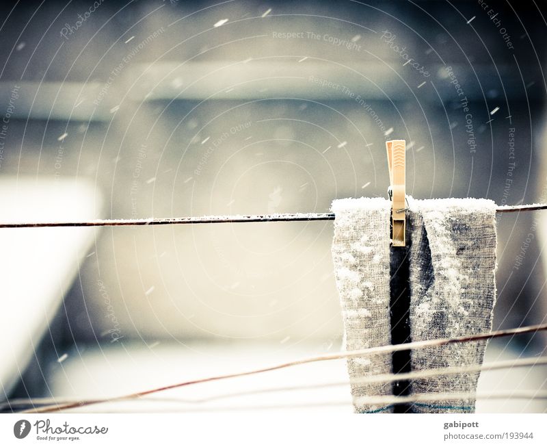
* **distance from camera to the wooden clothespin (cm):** 28.3
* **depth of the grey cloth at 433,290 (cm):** 29.0
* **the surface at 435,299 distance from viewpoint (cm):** 28.9
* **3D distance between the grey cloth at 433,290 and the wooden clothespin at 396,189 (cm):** 7.7
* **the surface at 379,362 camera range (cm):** 29.0
